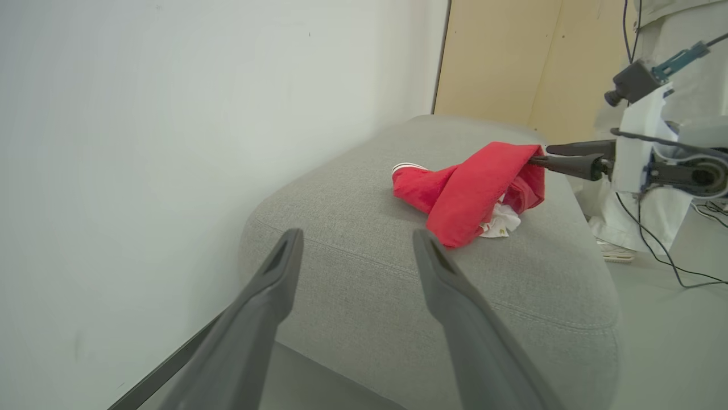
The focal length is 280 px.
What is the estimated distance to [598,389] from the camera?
0.261 meters

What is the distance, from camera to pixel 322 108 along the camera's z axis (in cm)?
70.2

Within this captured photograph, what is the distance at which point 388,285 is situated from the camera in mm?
328

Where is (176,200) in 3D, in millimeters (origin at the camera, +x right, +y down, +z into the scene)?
(-295, 3, 431)

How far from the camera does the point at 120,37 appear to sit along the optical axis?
0.307 meters

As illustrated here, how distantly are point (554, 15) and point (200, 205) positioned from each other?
1.620 meters

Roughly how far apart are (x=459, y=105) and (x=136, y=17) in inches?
58.16

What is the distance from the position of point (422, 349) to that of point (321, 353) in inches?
6.28

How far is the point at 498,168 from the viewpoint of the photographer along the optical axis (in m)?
0.333

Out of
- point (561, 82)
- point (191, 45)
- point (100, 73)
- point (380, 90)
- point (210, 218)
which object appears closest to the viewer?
point (100, 73)

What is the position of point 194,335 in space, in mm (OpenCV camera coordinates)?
(-331, 269, 533)

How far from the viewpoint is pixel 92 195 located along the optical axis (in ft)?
1.077

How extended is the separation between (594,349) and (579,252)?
0.118m

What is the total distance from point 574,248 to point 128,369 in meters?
0.684

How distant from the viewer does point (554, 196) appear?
465 millimetres

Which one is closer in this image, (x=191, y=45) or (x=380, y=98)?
(x=191, y=45)

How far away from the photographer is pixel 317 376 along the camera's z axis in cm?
51.4

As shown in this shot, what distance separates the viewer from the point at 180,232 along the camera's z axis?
0.452m

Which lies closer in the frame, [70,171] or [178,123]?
[70,171]

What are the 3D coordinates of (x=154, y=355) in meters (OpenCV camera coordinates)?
(-0.362, 0.273, 0.464)

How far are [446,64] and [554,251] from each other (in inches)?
54.97

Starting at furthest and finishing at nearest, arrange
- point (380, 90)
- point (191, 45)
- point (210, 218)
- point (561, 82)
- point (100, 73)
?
point (561, 82) > point (380, 90) > point (210, 218) > point (191, 45) > point (100, 73)
